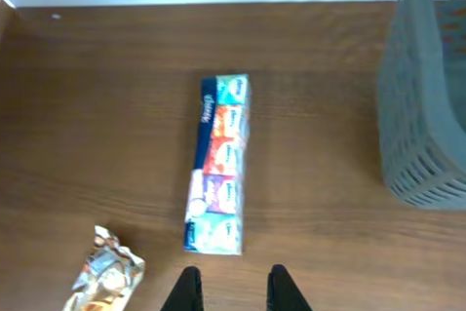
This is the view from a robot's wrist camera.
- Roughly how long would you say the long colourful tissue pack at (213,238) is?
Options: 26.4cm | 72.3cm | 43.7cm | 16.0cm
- 26.4cm
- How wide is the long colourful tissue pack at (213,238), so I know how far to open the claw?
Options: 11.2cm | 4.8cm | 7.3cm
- 7.3cm
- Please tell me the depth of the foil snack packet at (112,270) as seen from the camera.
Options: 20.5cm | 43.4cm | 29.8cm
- 43.4cm
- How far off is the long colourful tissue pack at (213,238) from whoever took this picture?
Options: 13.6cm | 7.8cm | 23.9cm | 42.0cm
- 42.0cm
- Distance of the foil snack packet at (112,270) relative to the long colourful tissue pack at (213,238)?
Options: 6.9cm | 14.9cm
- 14.9cm
